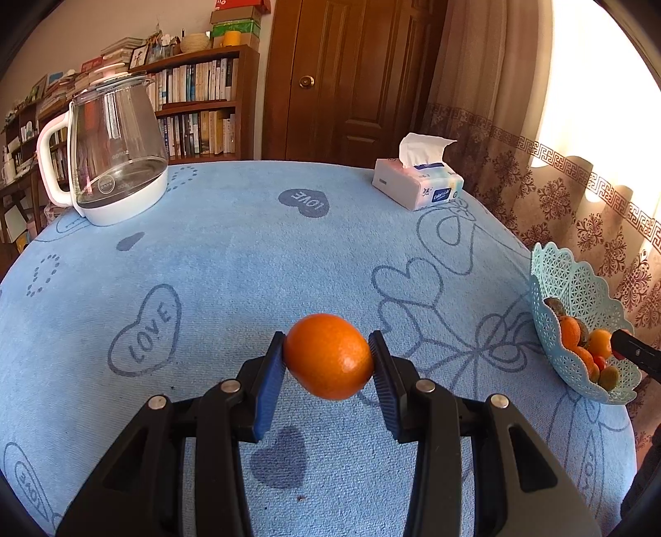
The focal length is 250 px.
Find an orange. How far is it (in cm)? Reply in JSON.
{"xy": [326, 355], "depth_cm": 9.7}
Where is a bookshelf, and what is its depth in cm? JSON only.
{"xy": [242, 107], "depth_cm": 88.2}
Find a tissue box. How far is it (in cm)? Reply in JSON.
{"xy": [416, 189], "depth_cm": 31.1}
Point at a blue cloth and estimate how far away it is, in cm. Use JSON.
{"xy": [161, 300], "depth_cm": 16.6}
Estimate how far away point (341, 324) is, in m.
0.11
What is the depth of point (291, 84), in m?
0.98
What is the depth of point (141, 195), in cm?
24.2
